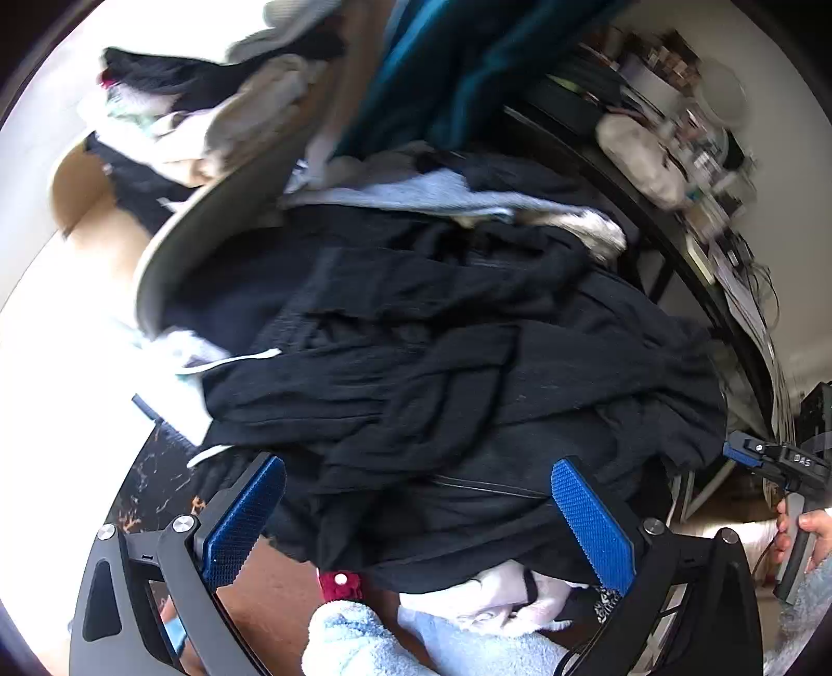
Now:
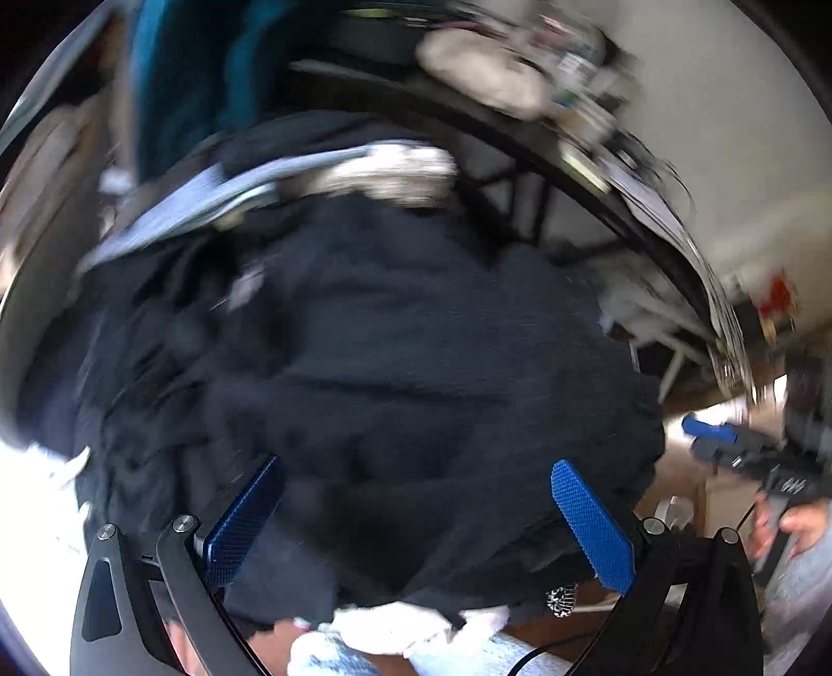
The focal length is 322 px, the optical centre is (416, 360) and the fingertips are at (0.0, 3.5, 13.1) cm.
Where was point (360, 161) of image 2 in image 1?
[576, 218]
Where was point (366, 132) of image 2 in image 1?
[577, 196]
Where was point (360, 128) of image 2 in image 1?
[573, 192]
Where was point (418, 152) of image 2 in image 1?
[609, 224]
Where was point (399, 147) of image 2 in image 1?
[598, 217]
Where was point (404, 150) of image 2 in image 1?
[601, 220]
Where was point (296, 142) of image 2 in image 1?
[535, 186]
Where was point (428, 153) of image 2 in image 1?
[613, 227]
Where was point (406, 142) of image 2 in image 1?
[601, 213]
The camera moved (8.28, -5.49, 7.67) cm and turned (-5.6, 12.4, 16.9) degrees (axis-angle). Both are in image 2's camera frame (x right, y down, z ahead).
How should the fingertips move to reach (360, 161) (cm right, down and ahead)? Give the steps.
Same point in image 1: (576, 218)
Lens distortion: too large to triangulate
Estimated depth ≈ 18.1 cm
Right of the camera ≈ -3.7 cm
Down from the camera ≈ -13.1 cm
Offset = (right, down, depth) − fingertips = (-3.7, -13.1, 18.1) − (0.0, 3.5, 13.1) = (-3.7, -16.6, 5.0) cm
Is that point where the fingertips would close? no
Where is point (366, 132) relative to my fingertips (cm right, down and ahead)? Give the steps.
Same point in image 1: (577, 196)
Lens distortion: too large to triangulate
Estimated depth ≈ 18.6 cm
Right of the camera ≈ -3.5 cm
Down from the camera ≈ -16.4 cm
Offset = (right, down, depth) − fingertips = (-3.5, -16.4, 18.6) − (0.0, 3.5, 13.1) = (-3.5, -19.9, 5.5) cm
Is that point where the fingertips would close? no
